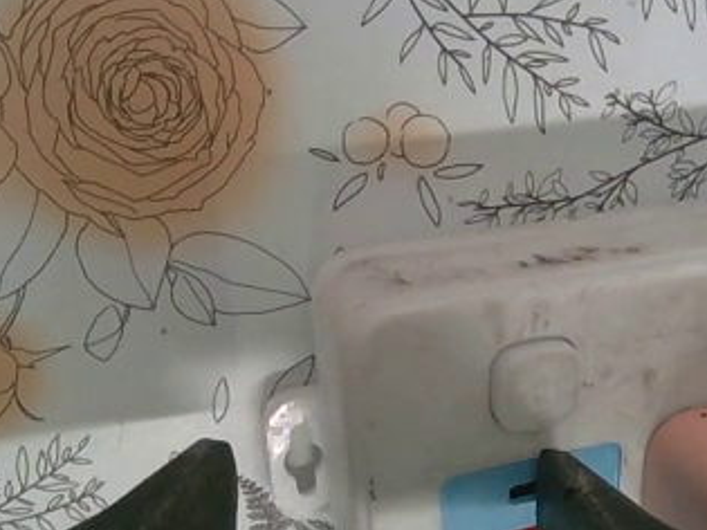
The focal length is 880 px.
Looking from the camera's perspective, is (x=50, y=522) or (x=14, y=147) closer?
(x=14, y=147)

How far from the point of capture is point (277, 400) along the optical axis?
16.3 centimetres

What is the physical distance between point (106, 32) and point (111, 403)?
6.3cm

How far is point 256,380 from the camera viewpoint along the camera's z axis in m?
0.162

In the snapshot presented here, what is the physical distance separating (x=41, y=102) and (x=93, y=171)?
1.3 cm

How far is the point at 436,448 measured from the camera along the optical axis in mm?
140

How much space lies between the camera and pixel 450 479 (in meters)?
0.142

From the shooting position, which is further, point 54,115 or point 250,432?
point 250,432

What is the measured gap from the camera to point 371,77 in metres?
0.150

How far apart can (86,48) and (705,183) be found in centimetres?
11.6

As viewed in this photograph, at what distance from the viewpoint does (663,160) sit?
0.552ft

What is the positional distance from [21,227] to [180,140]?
29 millimetres

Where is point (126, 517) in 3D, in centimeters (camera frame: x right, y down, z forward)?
(-2.8, 3.1, 10.5)

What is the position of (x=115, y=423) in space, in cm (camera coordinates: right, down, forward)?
(-4.3, 2.9, 15.8)

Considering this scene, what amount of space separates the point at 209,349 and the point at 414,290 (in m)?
0.044

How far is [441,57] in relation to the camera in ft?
0.499

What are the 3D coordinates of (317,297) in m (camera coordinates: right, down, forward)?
(-0.006, 0.006, 0.154)

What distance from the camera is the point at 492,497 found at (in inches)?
5.73

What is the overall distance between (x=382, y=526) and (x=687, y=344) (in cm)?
6.0

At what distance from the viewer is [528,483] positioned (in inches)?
5.78
